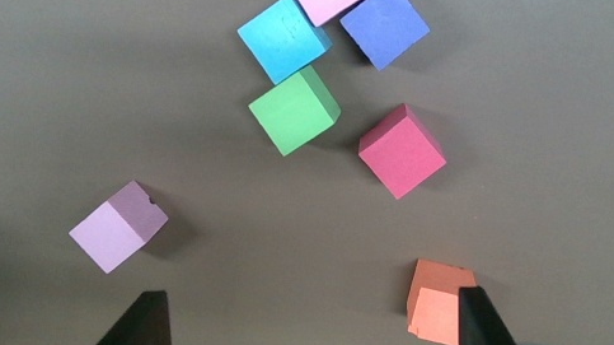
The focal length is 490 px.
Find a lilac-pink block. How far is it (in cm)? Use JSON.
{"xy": [129, 220], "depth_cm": 50.7}
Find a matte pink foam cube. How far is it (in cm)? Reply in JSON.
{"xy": [402, 152], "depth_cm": 46.2}
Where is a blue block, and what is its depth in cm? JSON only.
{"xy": [281, 37], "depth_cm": 44.9}
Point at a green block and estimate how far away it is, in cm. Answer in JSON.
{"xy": [298, 110], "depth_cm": 46.1}
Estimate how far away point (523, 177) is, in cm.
51.8
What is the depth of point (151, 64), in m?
0.522
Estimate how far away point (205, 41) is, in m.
0.512
